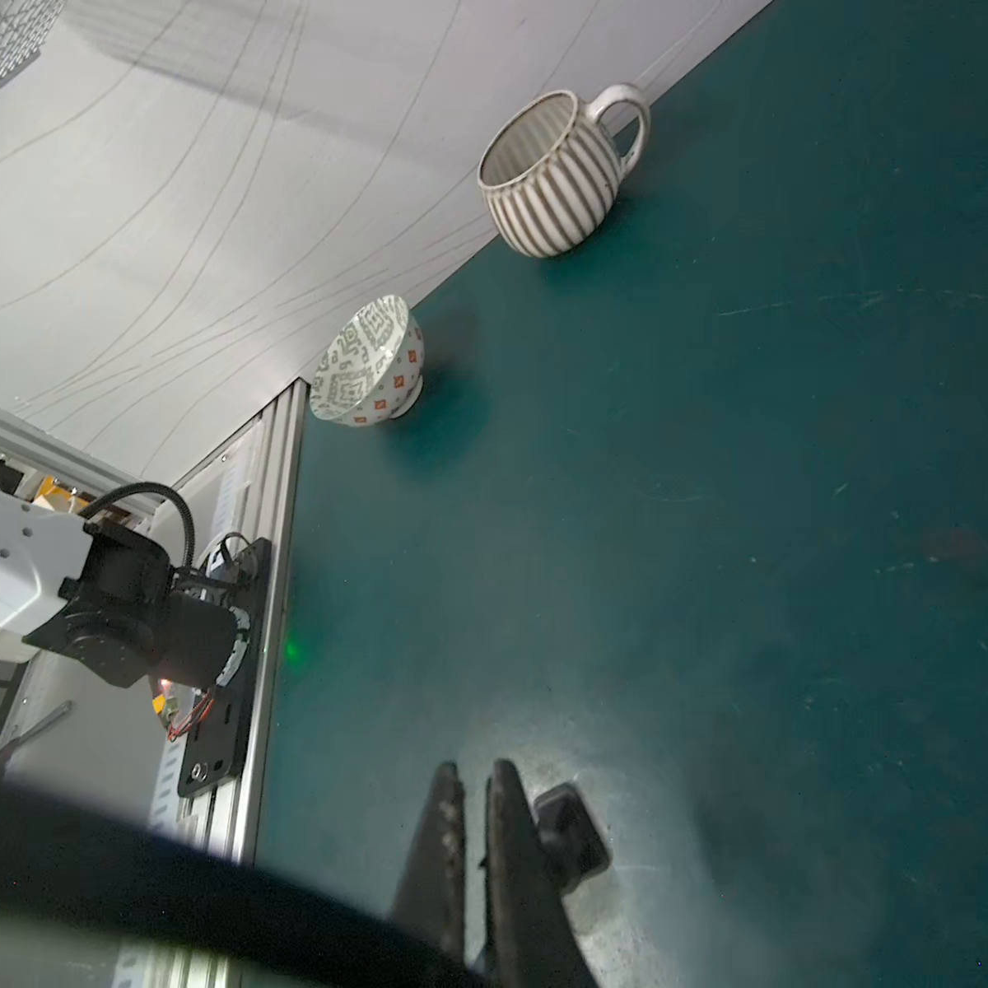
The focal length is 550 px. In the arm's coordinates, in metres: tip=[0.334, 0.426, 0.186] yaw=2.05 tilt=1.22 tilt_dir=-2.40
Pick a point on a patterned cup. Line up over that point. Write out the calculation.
Patterned cup: at (550, 173)
Where the gripper would land: (738, 886)
Offset right in the image ≈ 0.001 m
Offset up in the image ≈ 0.396 m
Image right, in the arm's axes = (cos(yaw), sin(yaw)) = (cos(2.05), sin(2.05)) = (-0.461, 0.887)
Image up, in the arm's axes = (-sin(yaw), cos(yaw)) = (-0.887, -0.461)
Move = offset right * image right + offset up * image up = 0.001 * (-0.461, 0.887) + 0.396 * (-0.887, -0.461) = (-0.352, -0.182) m
New position = tip + move = (0.334, 0.426) + (-0.352, -0.182) = (-0.018, 0.244) m
Length of the move = sqrt((-0.352)^2 + (-0.182)^2) = 0.396 m
Already lined up (within 0.02 m)? 0.396 >= 0.02, so no
